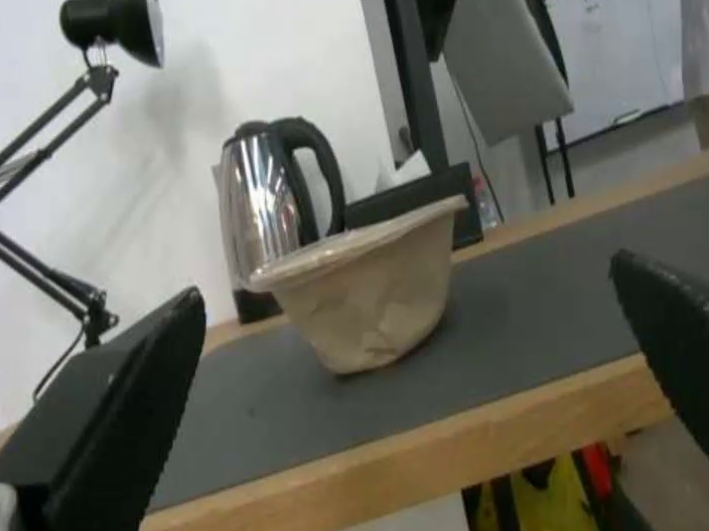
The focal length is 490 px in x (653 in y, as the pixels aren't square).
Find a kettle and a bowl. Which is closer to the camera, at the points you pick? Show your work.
Kettle: pixel (269, 221), depth ≈ 78.7 cm
Bowl: pixel (363, 292), depth ≈ 31.6 cm
Comparison: 31.6 < 78.7
Closer to the camera: bowl
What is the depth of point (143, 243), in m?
0.926
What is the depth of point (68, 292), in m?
0.725
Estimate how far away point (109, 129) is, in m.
0.917
